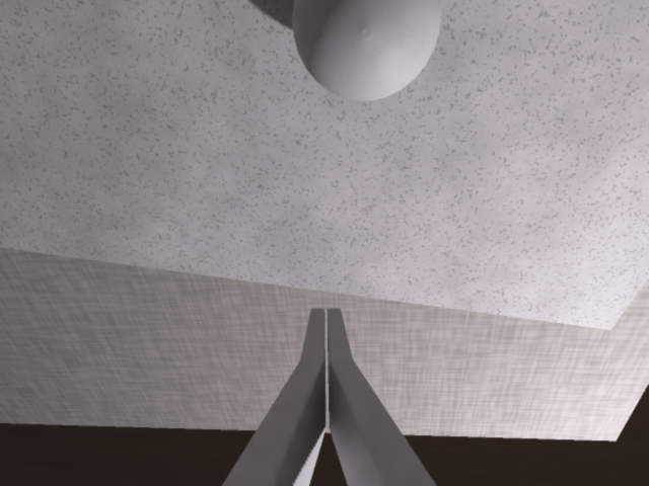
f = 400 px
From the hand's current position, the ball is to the right.
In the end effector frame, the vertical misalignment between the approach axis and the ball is 9.5 cm up.
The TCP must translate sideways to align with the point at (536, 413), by 20.6 cm to the right.
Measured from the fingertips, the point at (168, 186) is 19.7 cm away.
